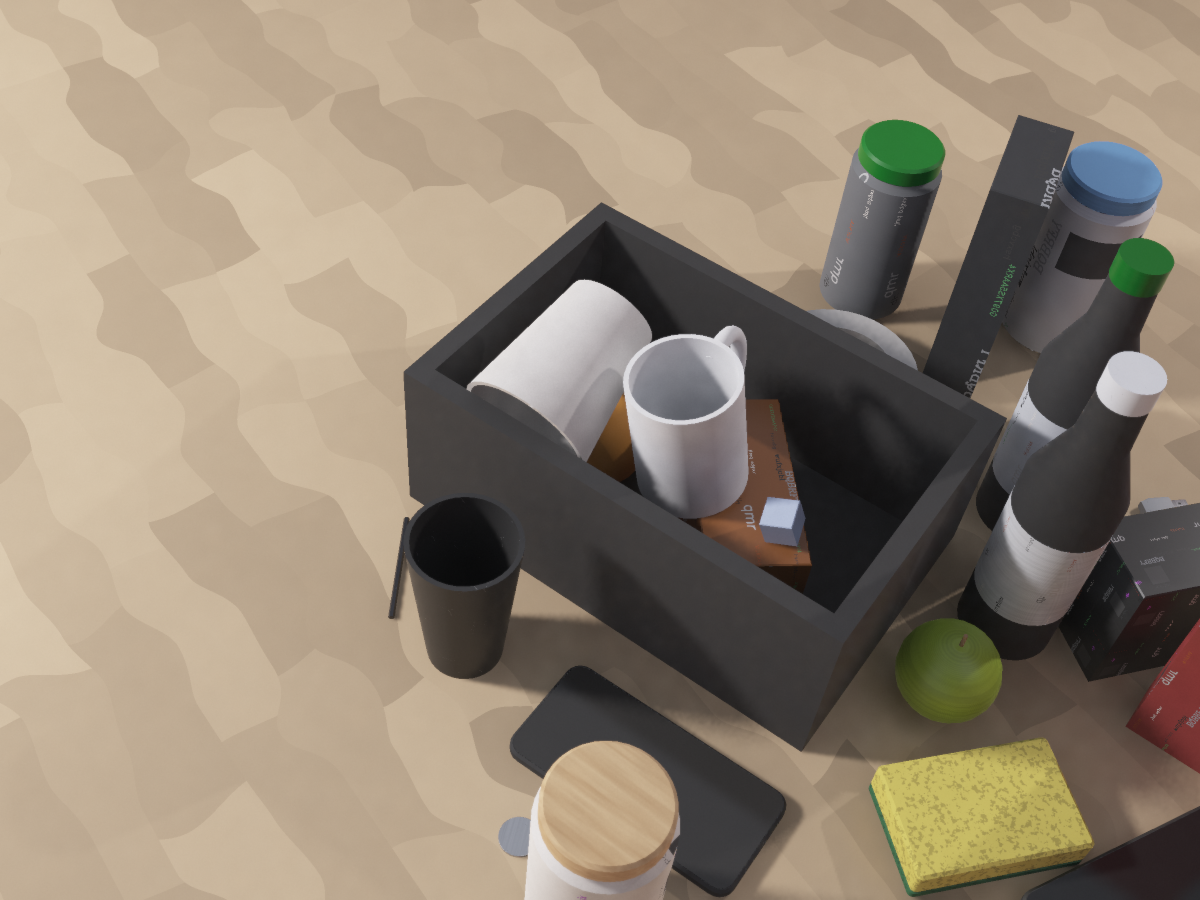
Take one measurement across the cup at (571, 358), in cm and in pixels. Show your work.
Physical size ≈ 6.7 cm
Opposite edges: (525, 330), (623, 390)
Size in the image = √((623 - 525)² + (390 - 330)²) = 115 px
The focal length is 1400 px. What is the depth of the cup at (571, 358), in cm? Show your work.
Distance from the camera = focal length × physical size / size in the image = 1400 × 6.7 / 115 = 81.6 cm
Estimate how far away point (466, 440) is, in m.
0.831
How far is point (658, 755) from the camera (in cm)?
80.3
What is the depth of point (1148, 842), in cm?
79.0
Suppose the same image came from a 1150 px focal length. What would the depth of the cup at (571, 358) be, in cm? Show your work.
Distance from the camera = focal length × physical size / size in the image = 1150 × 6.7 / 115 = 67.0 cm
